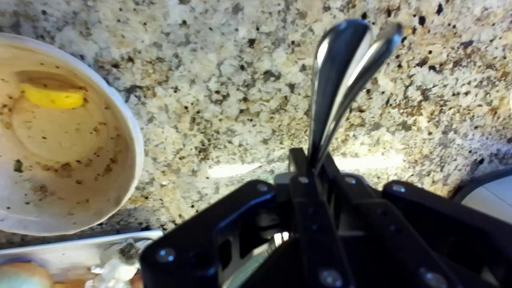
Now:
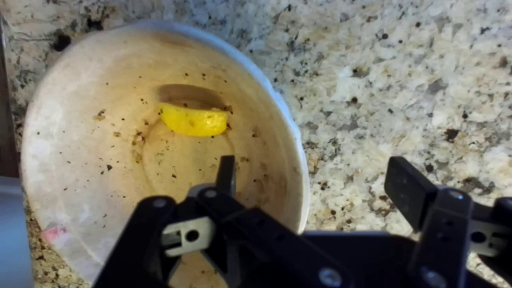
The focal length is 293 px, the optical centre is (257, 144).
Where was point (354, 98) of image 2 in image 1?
[183, 21]
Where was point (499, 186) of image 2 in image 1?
[283, 74]
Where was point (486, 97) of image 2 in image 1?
[267, 15]
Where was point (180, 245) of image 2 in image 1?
on the gripper
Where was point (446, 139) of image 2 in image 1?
[248, 46]
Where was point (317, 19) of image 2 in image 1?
out of view
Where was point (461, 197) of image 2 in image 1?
on the gripper
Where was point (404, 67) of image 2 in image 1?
out of view
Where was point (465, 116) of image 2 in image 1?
[256, 29]
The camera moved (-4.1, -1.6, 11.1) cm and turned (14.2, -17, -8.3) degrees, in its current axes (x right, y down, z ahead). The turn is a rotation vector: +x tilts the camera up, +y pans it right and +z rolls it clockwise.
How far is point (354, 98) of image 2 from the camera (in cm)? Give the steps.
In image 1: (183, 21)
Lens distortion: small
Without the rotation = (183, 21) rotated by (-14.2, 17, 8.3) degrees = (285, 99)
Shift in x = 285 − 354 = -69 px
Pixels from centre = 285 − 257 = 28 px
Depth = (focal length × move right − pixels from centre × move ahead) / shift = (293 × (-4.1) − 28 × 11.1) / (-69) = (-1201.3 − 310.8) / (-69) = -1512.1 / (-69) = 21.9 cm
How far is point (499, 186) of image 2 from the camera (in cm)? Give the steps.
In image 1: (283, 74)
Lens distortion: small
Without the rotation = (283, 74) rotated by (-14.2, 17, 8.3) degrees = (379, 157)
Shift in x = 379 − 499 = -120 px
Pixels from centre = 379 − 257 = 122 px
Depth = (focal length × move right − pixels from centre × move ahead) / shift = (293 × (-4.1) − 122 × 11.1) / (-120) = (-1201.3 − 1354.2) / (-120) = -2555.5 / (-120) = 21.3 cm
